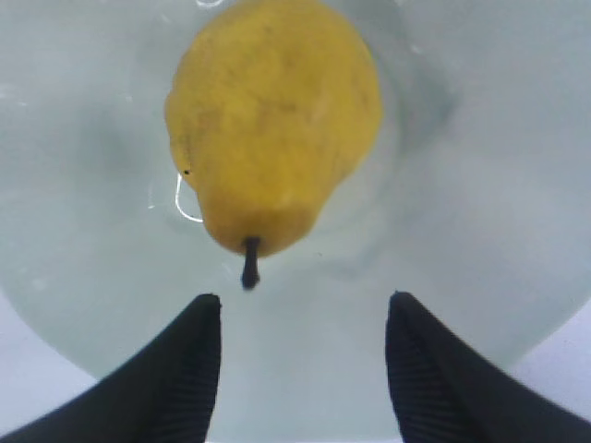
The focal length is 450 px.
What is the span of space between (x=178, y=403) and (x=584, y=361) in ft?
0.63

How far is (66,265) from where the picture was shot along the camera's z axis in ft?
0.52

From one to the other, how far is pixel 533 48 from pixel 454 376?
0.13 metres

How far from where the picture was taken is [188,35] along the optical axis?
17.8 centimetres

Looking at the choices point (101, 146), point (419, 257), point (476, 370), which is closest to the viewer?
point (476, 370)

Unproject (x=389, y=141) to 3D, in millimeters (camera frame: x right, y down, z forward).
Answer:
(39, -27, 191)

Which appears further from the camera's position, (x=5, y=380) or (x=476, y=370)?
(x=5, y=380)

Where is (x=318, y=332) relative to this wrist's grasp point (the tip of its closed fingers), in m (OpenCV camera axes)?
(0.008, 0.024, 0.082)

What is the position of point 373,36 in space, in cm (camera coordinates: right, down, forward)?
(3.1, -6.9, 18.4)

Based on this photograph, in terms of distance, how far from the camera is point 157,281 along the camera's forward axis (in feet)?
0.59

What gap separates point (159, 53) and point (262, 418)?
163mm

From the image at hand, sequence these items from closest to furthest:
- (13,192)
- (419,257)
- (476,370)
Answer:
(476,370) → (13,192) → (419,257)

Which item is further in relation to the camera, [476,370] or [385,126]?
[385,126]

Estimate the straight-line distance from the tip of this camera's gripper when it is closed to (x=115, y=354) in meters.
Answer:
0.08

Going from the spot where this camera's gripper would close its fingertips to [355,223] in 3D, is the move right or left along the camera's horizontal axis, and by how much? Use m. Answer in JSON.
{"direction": "right", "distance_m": 0.024}

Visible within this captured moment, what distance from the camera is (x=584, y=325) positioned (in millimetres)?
200

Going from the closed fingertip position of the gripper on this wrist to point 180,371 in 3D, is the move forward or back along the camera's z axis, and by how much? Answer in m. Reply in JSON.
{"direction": "back", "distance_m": 0.036}

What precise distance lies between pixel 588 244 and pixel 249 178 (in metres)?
0.16

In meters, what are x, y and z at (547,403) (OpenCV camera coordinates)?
(0.039, 0.031, 0.071)

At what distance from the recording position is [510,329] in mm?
201

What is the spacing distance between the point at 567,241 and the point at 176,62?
0.585 feet

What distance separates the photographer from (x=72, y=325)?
0.507 ft

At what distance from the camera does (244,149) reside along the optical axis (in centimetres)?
11.2

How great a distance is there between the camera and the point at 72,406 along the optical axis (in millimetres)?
71

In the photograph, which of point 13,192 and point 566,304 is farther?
point 566,304

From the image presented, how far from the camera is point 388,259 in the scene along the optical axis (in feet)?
0.65

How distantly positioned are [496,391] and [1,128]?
15.5 centimetres
